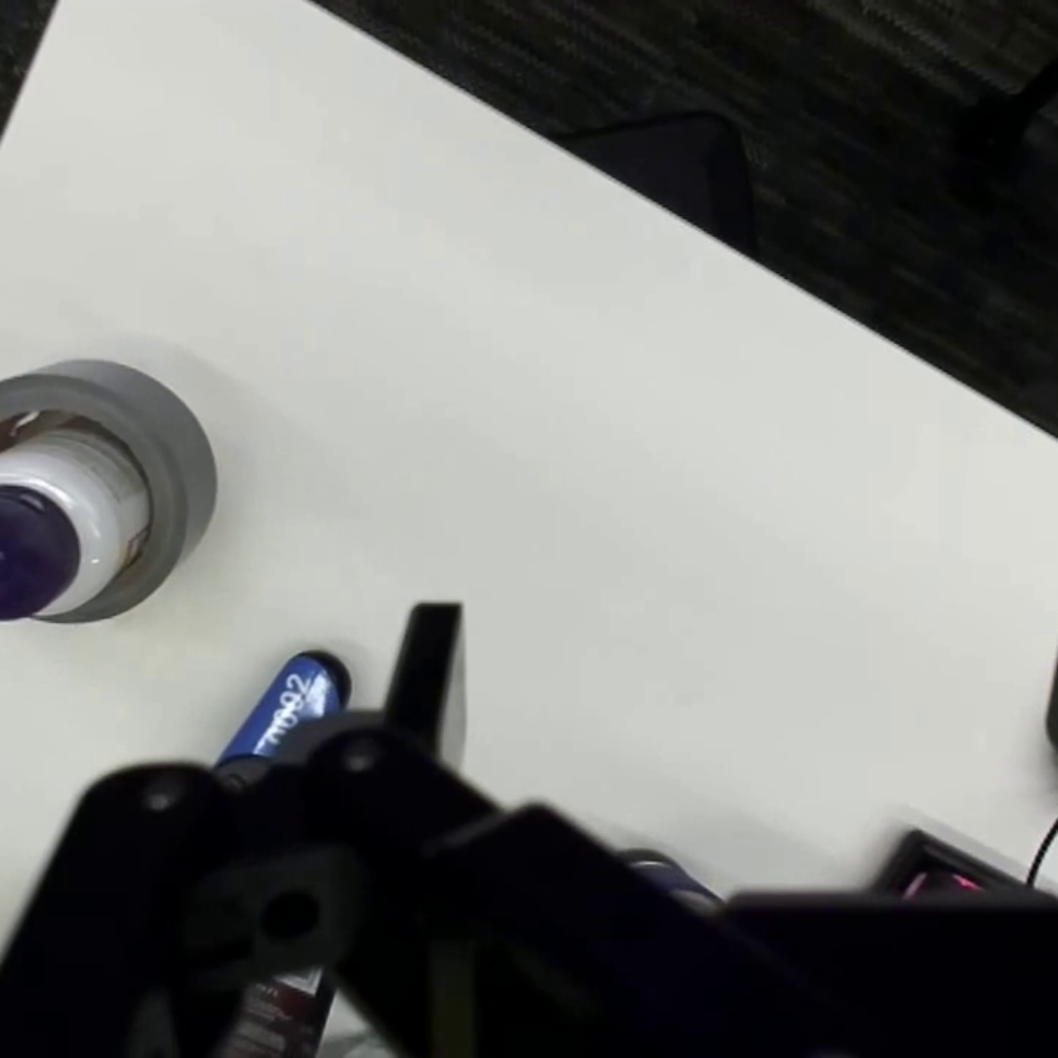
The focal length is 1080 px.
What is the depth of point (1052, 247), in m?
1.27
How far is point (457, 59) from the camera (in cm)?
117.1
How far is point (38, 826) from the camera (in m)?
0.52
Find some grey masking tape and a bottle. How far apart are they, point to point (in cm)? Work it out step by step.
Grey masking tape: pixel (102, 391), depth: about 43.6 cm
Bottle: pixel (43, 523), depth: about 36.8 cm
Offset across the image: about 5.5 cm
Depth offset = 43.6 - 36.8 = 6.8 cm
Distance = sqrt(offset across the image^2 + depth offset^2) = sqrt(5.5^2 + 6.8^2) = 8.7 cm
